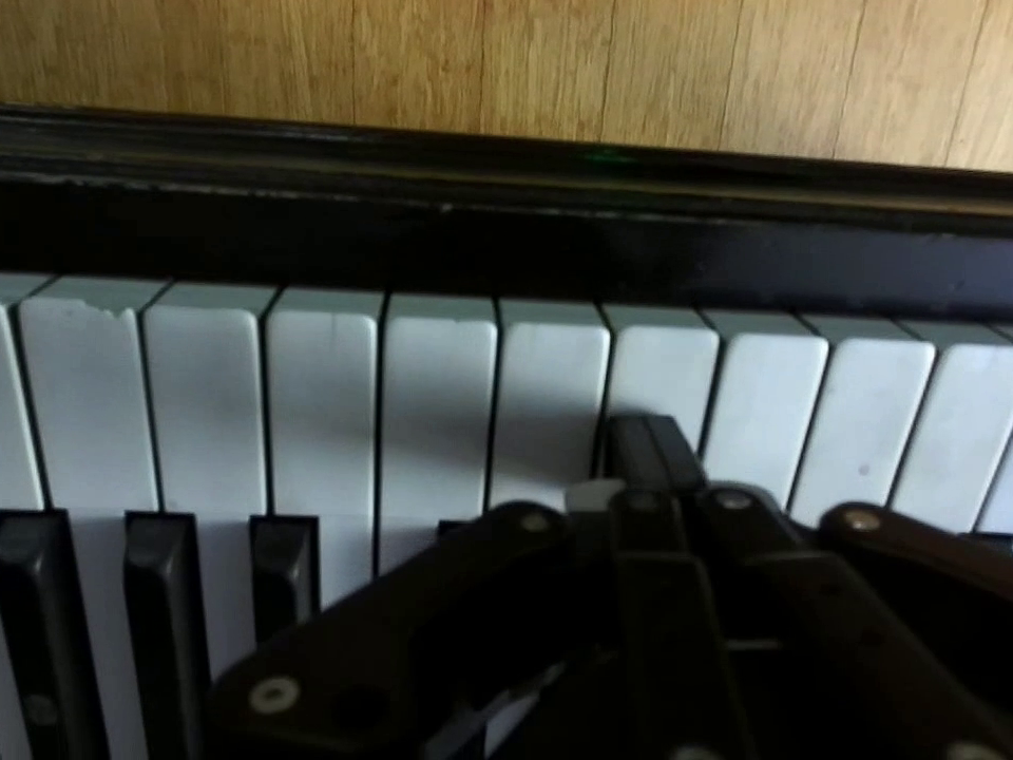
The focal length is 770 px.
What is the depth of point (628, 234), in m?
0.171
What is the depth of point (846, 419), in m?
0.171
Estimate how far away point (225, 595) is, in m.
0.179
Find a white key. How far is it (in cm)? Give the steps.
Location: (320, 320)
Endpoints: (270, 446), (375, 450)
Span in the image = √((375 − 270)² + (450 − 446)²) = 105 px
Real span ≈ 2.2 cm
Depth = focal length × real span / span in the image = 770 × 2.2 / 105 = 16.1 cm
